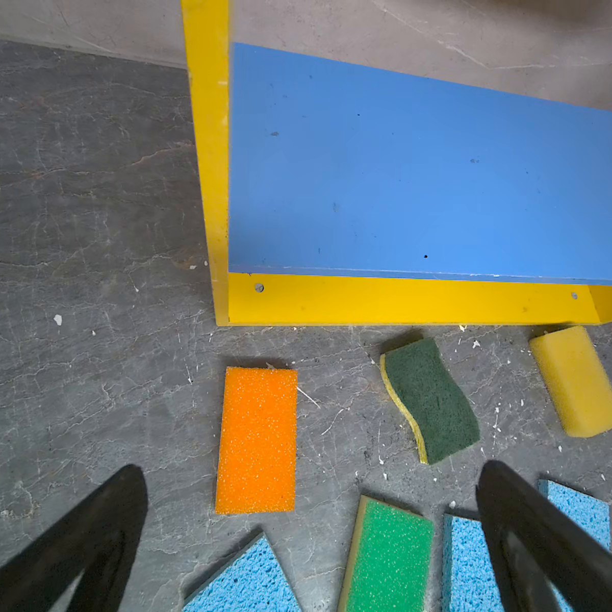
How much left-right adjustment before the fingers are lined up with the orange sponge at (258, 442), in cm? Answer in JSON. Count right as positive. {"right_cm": -5.0}
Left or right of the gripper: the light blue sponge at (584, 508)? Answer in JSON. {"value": "right"}
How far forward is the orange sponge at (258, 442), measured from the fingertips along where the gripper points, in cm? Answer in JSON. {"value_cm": 15.7}
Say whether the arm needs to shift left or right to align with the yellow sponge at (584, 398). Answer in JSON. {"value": "right"}
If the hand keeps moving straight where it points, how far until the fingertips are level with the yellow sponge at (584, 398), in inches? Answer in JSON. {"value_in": 9.4}
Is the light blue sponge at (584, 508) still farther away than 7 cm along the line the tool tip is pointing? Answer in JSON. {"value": true}
